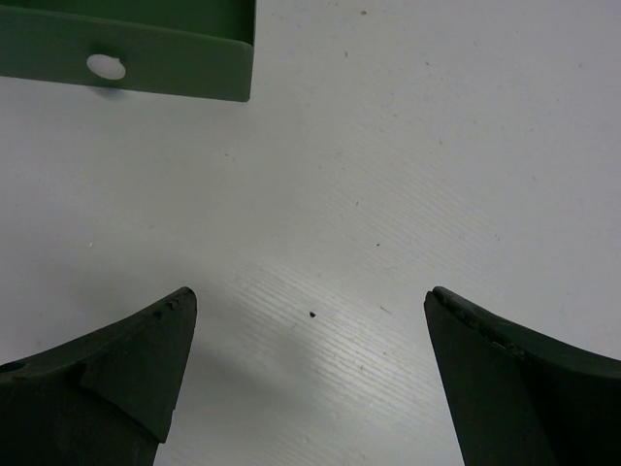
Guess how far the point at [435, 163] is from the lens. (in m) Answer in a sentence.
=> The camera is separated from the point at [435, 163] by 0.309 m.
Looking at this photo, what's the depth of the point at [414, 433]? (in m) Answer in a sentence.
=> From where the picture was taken, the point at [414, 433] is about 0.258 m away.
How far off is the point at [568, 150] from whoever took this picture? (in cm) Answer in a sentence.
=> The point at [568, 150] lies at roughly 33.9 cm from the camera.
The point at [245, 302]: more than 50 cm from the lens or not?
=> No.
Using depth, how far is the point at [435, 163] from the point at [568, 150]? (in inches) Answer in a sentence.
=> Taking depth into account, the point at [435, 163] and the point at [568, 150] are 5.3 in apart.
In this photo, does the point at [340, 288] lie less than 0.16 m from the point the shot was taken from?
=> No.
